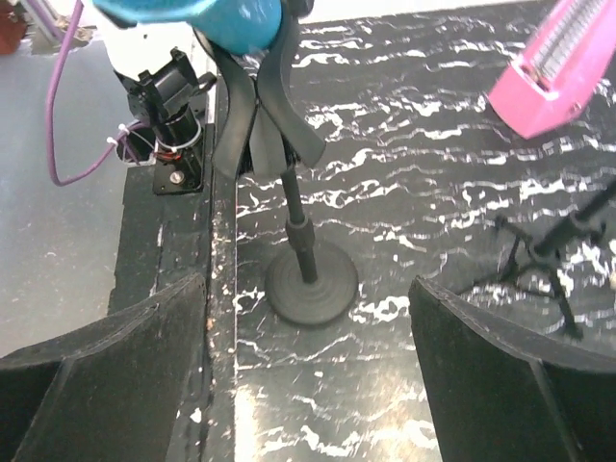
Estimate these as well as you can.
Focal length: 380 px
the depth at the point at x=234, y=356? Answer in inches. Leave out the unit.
16.6
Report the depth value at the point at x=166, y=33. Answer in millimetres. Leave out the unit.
417
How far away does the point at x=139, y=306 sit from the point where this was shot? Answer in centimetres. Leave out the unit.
10.9
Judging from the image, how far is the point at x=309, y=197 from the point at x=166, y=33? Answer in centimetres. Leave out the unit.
25.5
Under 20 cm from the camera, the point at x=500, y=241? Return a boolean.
false
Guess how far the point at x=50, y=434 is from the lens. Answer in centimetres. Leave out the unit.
6.3
